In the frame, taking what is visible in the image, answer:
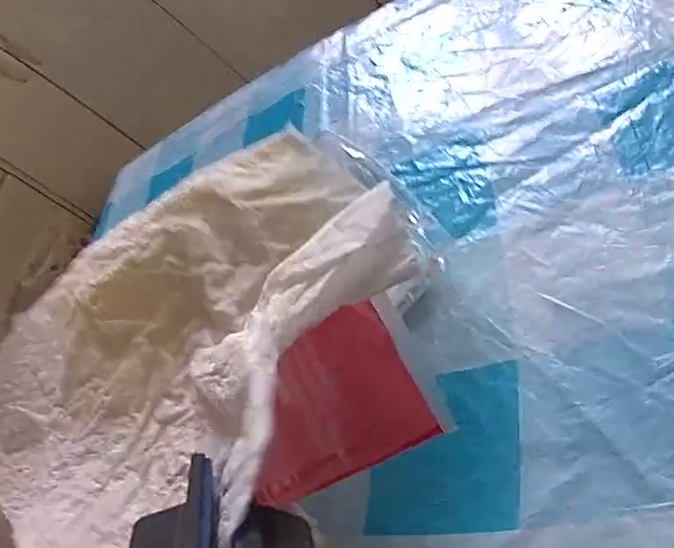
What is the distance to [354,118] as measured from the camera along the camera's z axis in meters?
0.30

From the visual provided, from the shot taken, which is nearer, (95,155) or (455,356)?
(455,356)

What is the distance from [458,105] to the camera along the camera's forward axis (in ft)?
0.84

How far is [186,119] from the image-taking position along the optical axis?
1.26 metres

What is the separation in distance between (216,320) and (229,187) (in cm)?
4.5

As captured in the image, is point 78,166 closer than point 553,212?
No

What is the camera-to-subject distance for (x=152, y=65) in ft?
3.65

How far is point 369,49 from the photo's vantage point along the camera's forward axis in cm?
33.3

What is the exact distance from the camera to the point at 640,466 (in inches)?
4.98

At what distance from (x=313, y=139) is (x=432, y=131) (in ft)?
0.28

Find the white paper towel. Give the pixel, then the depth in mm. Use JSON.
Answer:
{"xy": [119, 370], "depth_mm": 160}

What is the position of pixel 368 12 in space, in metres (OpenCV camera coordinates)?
(0.092, -0.557, 1.022)

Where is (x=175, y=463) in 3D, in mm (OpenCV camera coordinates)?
(-44, 53, 135)

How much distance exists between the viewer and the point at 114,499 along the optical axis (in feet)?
0.44

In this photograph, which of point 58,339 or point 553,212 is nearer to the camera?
point 58,339

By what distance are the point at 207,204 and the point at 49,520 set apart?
0.12 m

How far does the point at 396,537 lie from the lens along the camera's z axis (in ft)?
0.52

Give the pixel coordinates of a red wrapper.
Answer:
[341, 395]

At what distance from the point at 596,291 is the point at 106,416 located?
170 mm
